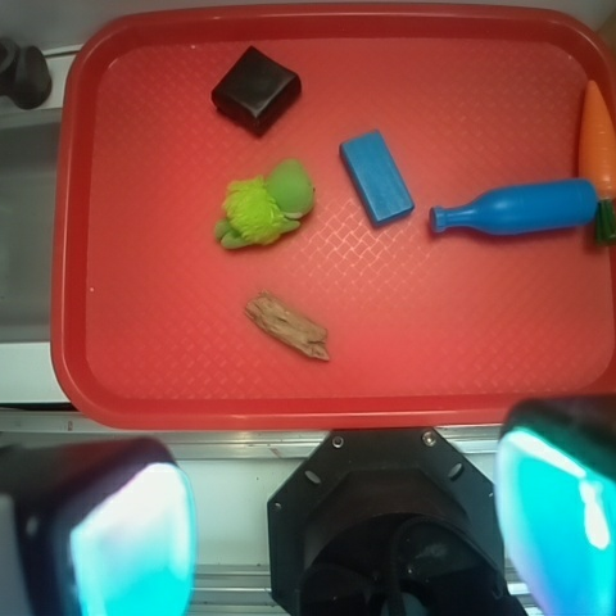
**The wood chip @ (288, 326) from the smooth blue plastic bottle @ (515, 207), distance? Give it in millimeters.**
about 165 mm

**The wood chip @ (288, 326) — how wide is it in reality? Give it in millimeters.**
about 22 mm

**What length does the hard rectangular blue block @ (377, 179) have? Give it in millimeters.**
about 61 mm

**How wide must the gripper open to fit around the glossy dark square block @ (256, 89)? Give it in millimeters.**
about 45 mm

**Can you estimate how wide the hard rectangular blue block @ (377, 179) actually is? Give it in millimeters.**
about 30 mm

